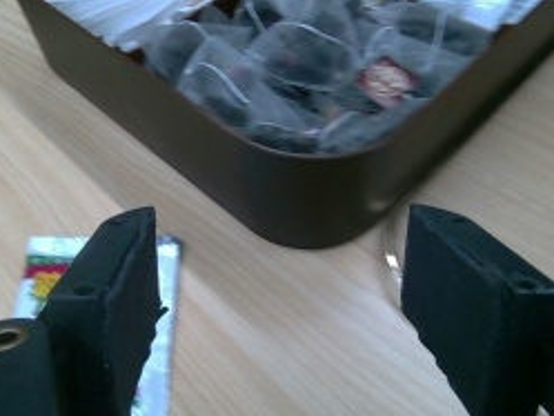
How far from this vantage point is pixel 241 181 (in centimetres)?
19.5

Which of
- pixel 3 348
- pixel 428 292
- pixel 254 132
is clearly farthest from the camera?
pixel 254 132

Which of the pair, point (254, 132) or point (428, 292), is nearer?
point (428, 292)

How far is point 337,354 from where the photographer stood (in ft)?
0.630

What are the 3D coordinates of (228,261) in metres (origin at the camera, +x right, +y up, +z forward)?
(-0.022, -0.024, 0.216)

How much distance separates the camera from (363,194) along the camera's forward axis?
193mm

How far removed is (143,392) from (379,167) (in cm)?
12.3

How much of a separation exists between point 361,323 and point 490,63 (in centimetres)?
12.2

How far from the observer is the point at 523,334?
0.241 feet

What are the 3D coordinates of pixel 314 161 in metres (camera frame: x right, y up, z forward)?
(0.013, 0.016, 0.167)

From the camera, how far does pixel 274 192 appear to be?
0.186 meters

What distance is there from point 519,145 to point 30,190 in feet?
0.821

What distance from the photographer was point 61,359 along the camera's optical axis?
0.220ft

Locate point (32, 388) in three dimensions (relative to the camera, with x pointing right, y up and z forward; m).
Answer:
(-0.029, -0.021, 0.055)

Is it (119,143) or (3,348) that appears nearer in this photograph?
(3,348)

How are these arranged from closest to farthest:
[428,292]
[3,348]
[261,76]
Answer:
[3,348] < [428,292] < [261,76]

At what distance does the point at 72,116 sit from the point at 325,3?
156 millimetres

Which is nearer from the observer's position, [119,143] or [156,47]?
[156,47]

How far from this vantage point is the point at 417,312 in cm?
9.8

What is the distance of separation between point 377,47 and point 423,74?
0.024 metres

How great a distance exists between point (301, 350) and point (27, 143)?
18.8 centimetres

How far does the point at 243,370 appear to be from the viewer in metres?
0.189

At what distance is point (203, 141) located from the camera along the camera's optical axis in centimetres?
19.4
